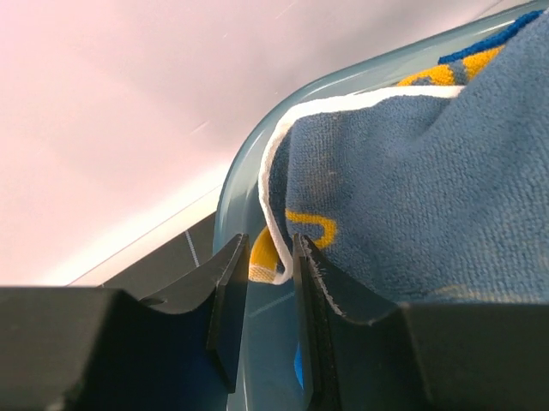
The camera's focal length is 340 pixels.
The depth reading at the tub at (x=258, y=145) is 6.6 in.
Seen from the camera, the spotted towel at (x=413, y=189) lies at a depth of 4.5 in.
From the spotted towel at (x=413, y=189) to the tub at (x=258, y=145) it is 3.1 in.
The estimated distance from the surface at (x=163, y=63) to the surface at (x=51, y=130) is 2.7 in.
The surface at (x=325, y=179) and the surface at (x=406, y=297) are 2.1 in apart.
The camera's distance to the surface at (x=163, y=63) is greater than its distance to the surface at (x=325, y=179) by 1.0 in.
